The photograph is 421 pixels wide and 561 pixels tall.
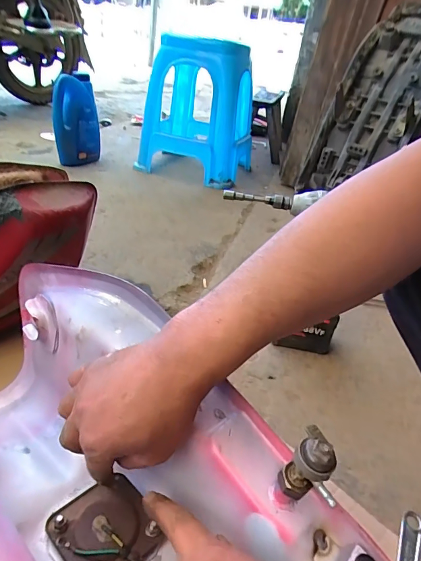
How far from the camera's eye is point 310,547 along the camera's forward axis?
0.939ft

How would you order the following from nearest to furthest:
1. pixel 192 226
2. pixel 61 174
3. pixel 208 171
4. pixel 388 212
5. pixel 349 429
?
pixel 388 212
pixel 349 429
pixel 61 174
pixel 192 226
pixel 208 171

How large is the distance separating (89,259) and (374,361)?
0.640 metres

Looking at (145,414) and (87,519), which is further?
(87,519)

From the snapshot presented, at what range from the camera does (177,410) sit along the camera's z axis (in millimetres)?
292

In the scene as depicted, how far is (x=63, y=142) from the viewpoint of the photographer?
1449 millimetres

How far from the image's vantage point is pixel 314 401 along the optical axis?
63.0 centimetres

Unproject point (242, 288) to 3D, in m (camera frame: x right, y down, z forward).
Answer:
(0.024, 0.006, 0.300)

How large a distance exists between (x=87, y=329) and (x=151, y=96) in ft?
4.112

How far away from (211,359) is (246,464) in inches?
3.64

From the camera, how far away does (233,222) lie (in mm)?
1236

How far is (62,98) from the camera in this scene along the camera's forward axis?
1.394 m

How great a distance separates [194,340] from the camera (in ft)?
0.958

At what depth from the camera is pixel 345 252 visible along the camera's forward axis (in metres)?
0.285

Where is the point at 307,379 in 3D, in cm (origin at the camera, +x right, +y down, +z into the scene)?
(16.5, 16.7, 67.4)

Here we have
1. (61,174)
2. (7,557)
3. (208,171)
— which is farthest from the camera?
(208,171)

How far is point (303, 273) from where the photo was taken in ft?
0.947

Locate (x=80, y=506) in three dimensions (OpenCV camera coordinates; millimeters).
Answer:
(-113, 197, 347)

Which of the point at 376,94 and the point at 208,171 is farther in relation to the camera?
the point at 208,171

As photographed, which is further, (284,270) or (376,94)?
(376,94)

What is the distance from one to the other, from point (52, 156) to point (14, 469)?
1411 mm

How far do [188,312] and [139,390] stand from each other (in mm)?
68

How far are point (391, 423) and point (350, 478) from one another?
0.440ft
